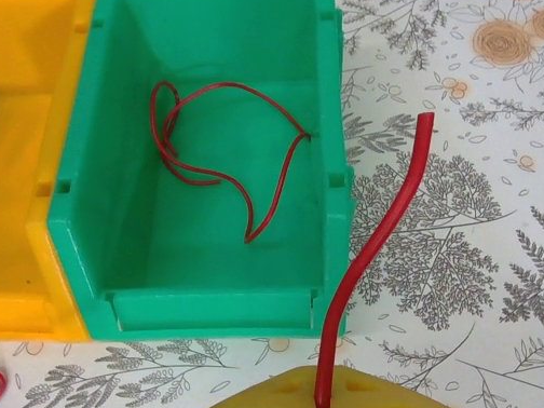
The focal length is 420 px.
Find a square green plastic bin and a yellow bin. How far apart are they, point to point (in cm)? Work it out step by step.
Square green plastic bin: at (158, 261), depth ~ 23.8 cm
Yellow bin: at (28, 27), depth ~ 23.3 cm
Gap in the image plane ~ 14.9 cm
Depth gap = 23.8 - 23.3 = 0.5 cm
Total distance = sqrt(gap in the image plane**2 + depth gap**2) = sqrt(14.9**2 + 0.5**2) = 14.9 cm
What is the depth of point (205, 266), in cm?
23.8
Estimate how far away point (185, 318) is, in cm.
19.3
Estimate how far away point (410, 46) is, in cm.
29.1
